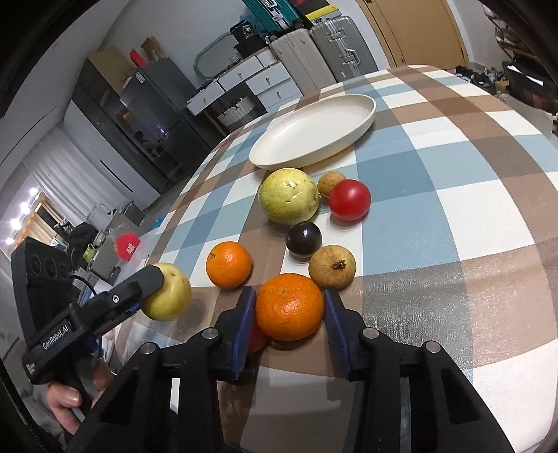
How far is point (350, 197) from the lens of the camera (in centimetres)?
15.5

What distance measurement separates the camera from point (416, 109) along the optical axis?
22.5cm

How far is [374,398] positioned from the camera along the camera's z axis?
45 mm

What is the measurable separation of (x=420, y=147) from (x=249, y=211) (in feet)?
0.704

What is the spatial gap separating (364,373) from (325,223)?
0.450ft

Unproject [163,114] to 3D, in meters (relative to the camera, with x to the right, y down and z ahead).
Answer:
(-1.396, -1.409, 1.765)

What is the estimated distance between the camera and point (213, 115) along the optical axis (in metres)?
2.043

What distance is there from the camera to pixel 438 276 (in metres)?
0.108

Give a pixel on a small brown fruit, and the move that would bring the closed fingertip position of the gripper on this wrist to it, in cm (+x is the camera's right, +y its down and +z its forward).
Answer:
[330, 181], offset (3.5, -8.8, 5.1)

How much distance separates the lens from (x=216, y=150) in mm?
615

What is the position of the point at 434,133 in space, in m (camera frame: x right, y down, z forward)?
(0.166, -0.123, 0.180)

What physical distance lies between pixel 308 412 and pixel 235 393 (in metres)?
0.059

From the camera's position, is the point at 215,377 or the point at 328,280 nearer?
the point at 215,377

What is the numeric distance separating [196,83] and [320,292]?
2918 mm

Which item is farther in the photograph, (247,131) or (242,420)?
(247,131)

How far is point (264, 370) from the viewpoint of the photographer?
12.9 centimetres

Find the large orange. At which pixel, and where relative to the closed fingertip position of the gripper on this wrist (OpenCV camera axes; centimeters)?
(289,307), offset (-0.1, 0.0, -1.5)

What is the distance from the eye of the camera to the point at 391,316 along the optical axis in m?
0.112

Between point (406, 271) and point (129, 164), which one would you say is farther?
point (129, 164)
